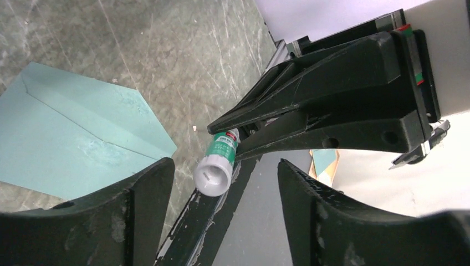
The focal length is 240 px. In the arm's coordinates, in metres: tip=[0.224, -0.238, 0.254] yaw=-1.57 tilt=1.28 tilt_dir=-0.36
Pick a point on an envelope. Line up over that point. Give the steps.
Envelope: at (83, 135)
Going straight down, the gripper lands at: (224, 162)
Gap right in the image ≈ -0.010 m
Gap up in the image ≈ 0.048 m
Image right, in the arm's axes = (cos(yaw), sin(yaw)) = (cos(-1.57), sin(-1.57)) = (0.001, -1.000)
Image up, in the arm's axes = (-sin(yaw), cos(yaw)) = (1.000, 0.001)
Move = gap right * image right + gap up * image up = -0.010 * (0.001, -1.000) + 0.048 * (1.000, 0.001) = (0.048, 0.010) m
Goal = tip + move = (0.224, -0.238) + (0.048, 0.010) = (0.272, -0.228) m
Distance to move = sqrt(0.048^2 + 0.010^2) = 0.049 m
Lined up already (within 0.02 m)? 0.049 >= 0.02, so no
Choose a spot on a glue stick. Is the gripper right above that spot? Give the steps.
Glue stick: at (214, 169)
Going straight down, the gripper lands at: (224, 162)
Gap right in the image ≈ -0.021 m
Gap up in the image ≈ -0.007 m
Image right, in the arm's axes = (cos(yaw), sin(yaw)) = (cos(-1.57), sin(-1.57)) = (0.001, -1.000)
Image up, in the arm's axes = (-sin(yaw), cos(yaw)) = (1.000, 0.001)
Move = gap right * image right + gap up * image up = -0.021 * (0.001, -1.000) + (-0.007) * (1.000, 0.001) = (-0.007, 0.021) m
Goal = tip + move = (0.224, -0.238) + (-0.007, 0.021) = (0.217, -0.217) m
Distance to move = sqrt((-0.007)^2 + 0.021^2) = 0.022 m
Lined up (within 0.02 m)? 0.022 >= 0.02, so no
